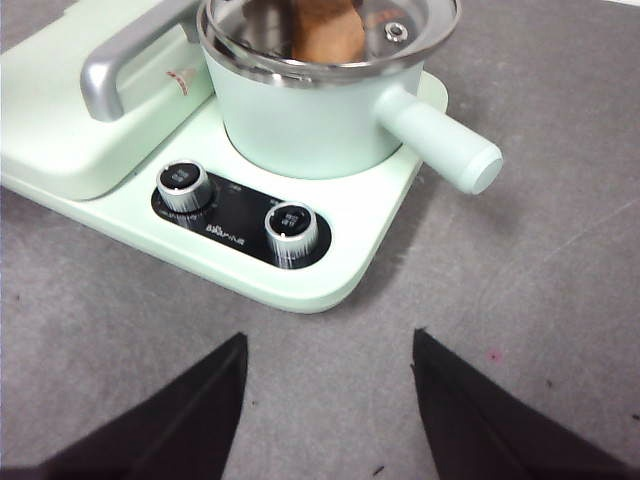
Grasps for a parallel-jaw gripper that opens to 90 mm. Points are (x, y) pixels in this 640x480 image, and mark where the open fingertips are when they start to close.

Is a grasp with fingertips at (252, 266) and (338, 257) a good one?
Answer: No

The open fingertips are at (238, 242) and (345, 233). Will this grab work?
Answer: Yes

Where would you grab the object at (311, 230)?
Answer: [[250, 239], [333, 229]]

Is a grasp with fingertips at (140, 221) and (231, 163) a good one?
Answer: No

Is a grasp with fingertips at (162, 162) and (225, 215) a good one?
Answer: Yes

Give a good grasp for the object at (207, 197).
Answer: [[173, 156], [204, 230]]

